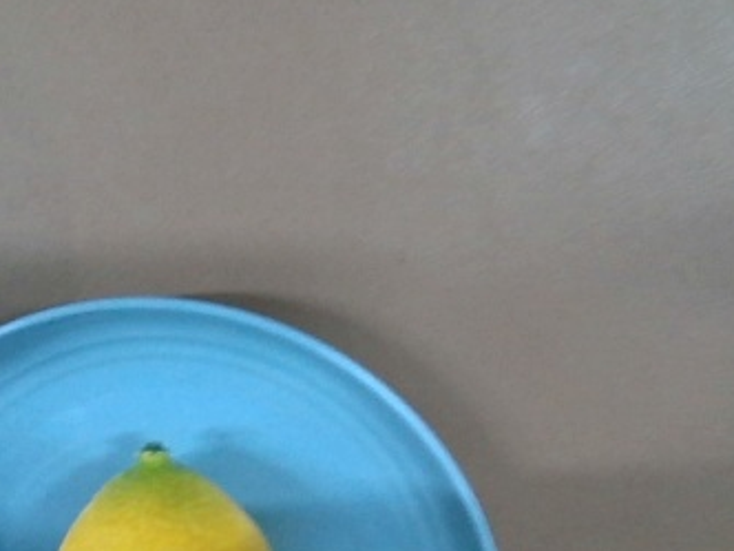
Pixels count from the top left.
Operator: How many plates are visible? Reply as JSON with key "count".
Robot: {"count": 1}
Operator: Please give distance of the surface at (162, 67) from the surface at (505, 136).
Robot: 0.10 m
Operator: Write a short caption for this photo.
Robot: Yellow fruit on a blue plate
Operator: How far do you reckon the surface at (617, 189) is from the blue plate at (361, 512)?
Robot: 0.12 m
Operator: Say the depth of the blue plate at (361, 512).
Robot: 0.24 m
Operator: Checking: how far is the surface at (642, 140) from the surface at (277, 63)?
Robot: 0.10 m
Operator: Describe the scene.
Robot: A yellow fruit with a green-tinged stem end, likely a lemon, sits on a round blue plate. Both are cut off by the photo's edge in the lower left. The rest of the view is a plain, greyish-brown surface with soft shadows.
